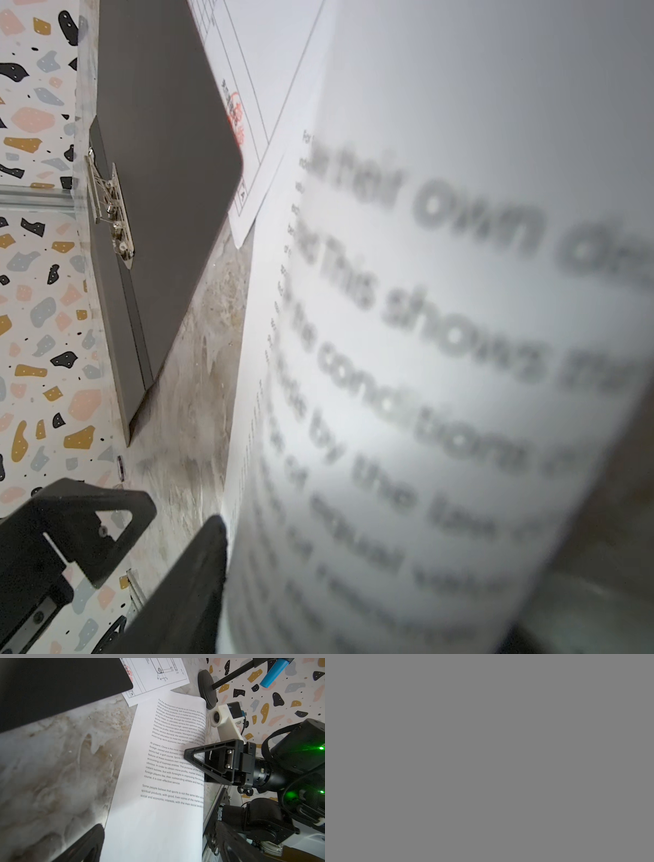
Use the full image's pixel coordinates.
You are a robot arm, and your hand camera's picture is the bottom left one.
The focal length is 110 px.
the drawing sheet at pixel [158, 673] forward offset from the jaw tips along the gripper's pointing direction (m):
0.204
remaining gripper advance to the text sheet at pixel [158, 799] (m):
0.063
